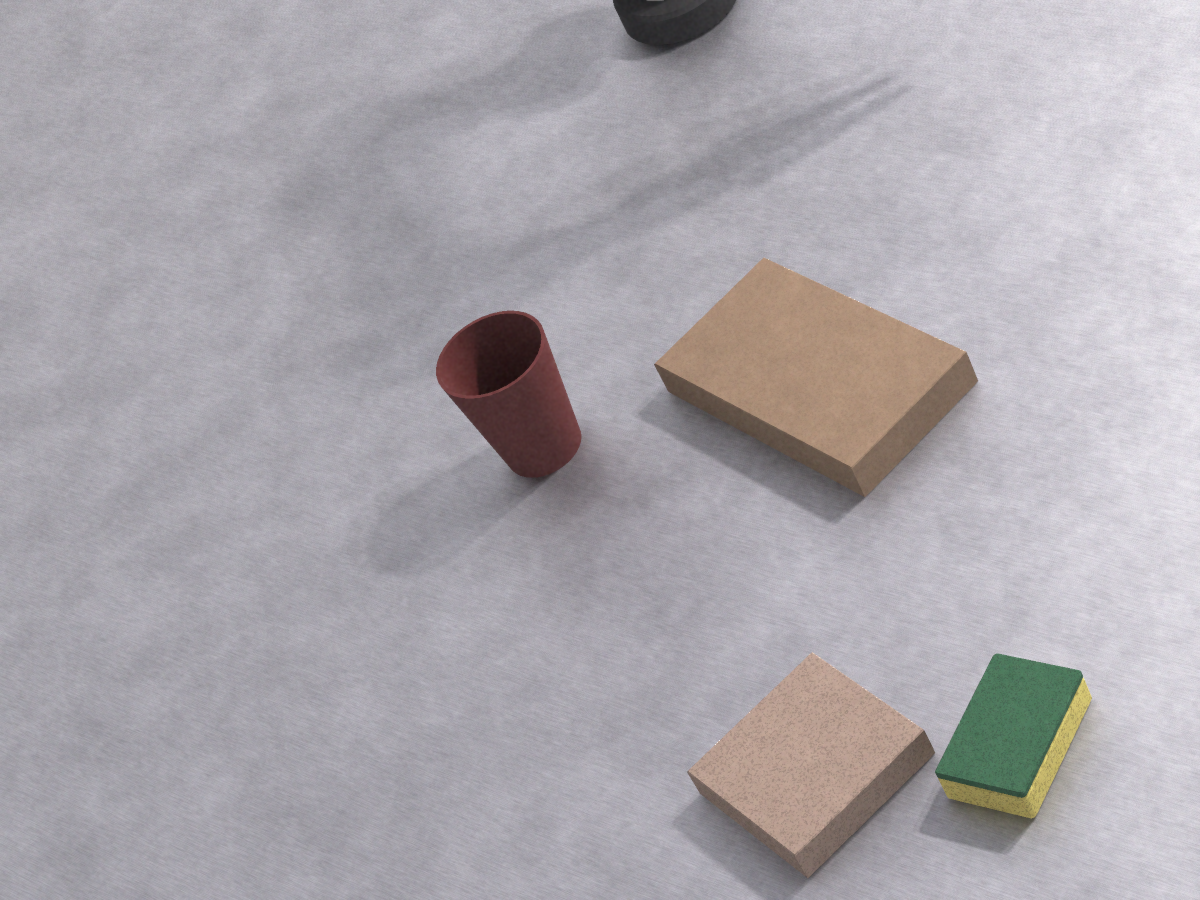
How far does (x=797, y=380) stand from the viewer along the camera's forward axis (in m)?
2.056

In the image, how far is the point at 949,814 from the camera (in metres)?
1.783

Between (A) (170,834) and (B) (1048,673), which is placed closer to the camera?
(B) (1048,673)

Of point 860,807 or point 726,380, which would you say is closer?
point 860,807

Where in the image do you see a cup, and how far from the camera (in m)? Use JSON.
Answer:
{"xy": [511, 391], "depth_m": 2.059}

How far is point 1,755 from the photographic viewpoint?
216.1 cm

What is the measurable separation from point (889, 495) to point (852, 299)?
0.182 m

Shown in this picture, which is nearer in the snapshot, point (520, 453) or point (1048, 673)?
point (1048, 673)

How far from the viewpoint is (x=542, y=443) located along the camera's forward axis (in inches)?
83.15

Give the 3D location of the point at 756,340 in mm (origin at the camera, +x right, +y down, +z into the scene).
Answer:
(121, -85, 2102)

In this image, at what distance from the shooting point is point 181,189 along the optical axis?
2.592 metres

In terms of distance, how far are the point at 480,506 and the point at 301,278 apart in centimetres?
38.7

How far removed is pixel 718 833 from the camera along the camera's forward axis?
1843 millimetres

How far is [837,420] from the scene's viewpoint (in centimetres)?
201.2

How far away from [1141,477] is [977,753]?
10.47 inches

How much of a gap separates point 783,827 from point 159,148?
1159 millimetres

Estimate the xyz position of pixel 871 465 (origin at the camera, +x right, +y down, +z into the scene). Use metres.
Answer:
(0.199, 0.011, 1.988)

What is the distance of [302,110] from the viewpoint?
2.604 m
